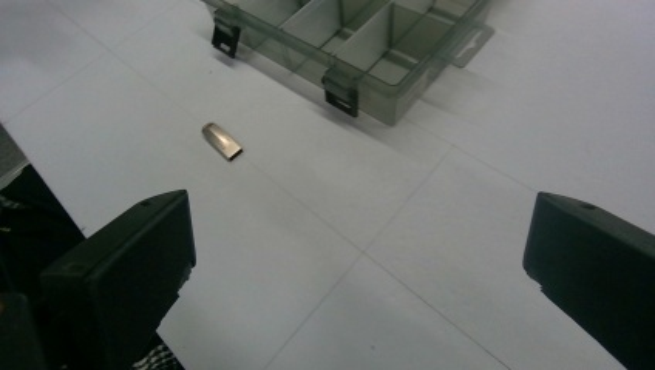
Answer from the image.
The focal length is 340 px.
Q1. What's the depth to the point at x=17, y=131, in inches?
A1. 10.8 inches

Q2. Farther one, the point at x=104, y=182 or the point at x=81, y=34?
A2. the point at x=81, y=34

Q3. Determine the additional camera distance of the point at x=637, y=198 over the point at x=156, y=241. I need it in inches.
A3. 4.5 inches

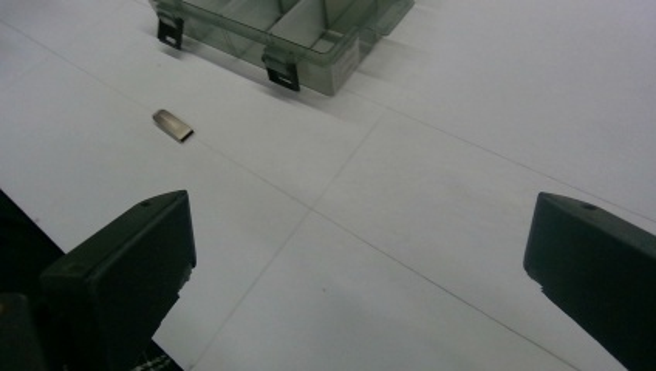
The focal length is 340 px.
Q4. What's the depth to the point at x=27, y=142, in inches?
A4. 10.3 inches

Q5. Farther one, the point at x=226, y=107 or the point at x=568, y=176?
A5. the point at x=226, y=107

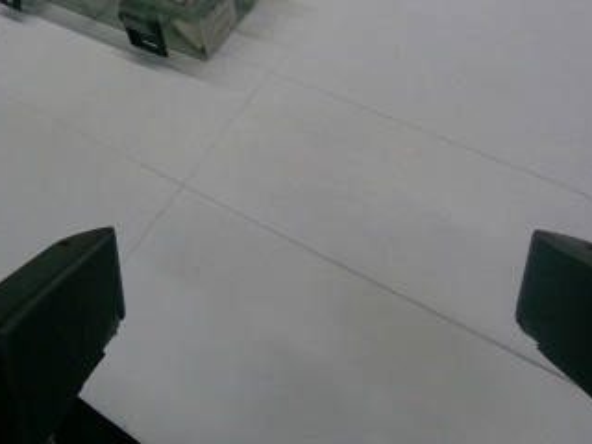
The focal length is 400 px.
Q6. What's the depth to the point at x=489, y=350, in inches?
A6. 7.0 inches

Q7. Farther one, the point at x=154, y=274 or the point at x=282, y=145?
A7. the point at x=282, y=145

